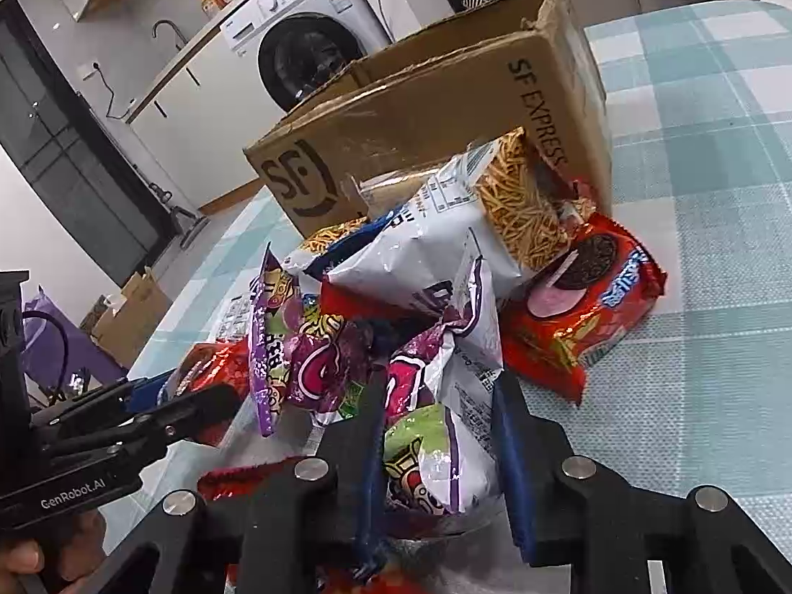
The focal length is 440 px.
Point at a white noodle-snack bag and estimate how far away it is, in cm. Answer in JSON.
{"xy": [494, 190], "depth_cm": 13.2}
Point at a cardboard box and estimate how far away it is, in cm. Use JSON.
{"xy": [122, 330], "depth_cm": 122.3}
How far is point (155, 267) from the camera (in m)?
2.29
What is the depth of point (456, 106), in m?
0.18
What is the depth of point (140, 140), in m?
2.16
